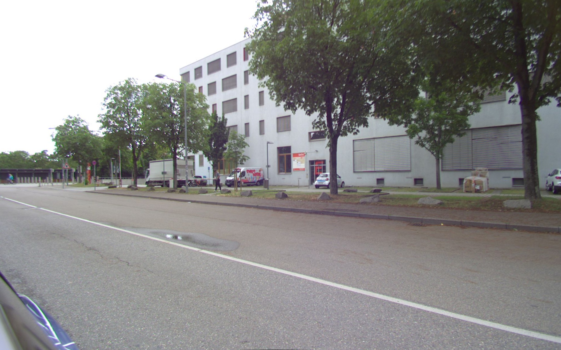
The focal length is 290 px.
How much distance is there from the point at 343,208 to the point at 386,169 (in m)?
19.2

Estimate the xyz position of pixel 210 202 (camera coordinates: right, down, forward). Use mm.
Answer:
(-3564, 1519, 15842)

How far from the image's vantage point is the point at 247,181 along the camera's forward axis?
3715 centimetres

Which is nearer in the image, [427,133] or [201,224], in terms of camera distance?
[201,224]

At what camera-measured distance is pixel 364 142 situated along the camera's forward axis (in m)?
30.6

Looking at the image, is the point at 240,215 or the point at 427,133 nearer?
the point at 240,215

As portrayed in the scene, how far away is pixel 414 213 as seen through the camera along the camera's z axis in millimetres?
9643

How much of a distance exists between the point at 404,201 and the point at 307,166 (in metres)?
22.4

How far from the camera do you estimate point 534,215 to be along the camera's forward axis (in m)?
8.54

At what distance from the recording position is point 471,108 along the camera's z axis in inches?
836

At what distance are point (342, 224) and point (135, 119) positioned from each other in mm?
26023

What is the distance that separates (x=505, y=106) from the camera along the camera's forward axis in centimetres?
2300

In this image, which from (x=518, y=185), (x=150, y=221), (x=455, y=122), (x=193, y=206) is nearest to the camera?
(x=150, y=221)

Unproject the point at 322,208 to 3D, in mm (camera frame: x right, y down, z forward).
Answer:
(1902, 1395, 11972)

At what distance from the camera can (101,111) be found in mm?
29697

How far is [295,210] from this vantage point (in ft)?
38.9

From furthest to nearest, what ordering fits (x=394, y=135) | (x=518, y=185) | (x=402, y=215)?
(x=394, y=135) > (x=518, y=185) > (x=402, y=215)

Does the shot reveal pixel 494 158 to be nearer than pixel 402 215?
No

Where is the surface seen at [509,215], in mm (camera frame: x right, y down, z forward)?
(7034, 1205, 8783)

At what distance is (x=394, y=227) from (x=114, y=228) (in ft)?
27.4

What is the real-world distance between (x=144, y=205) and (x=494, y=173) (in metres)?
26.1

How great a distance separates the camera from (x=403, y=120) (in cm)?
2401

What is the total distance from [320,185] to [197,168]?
89.7ft
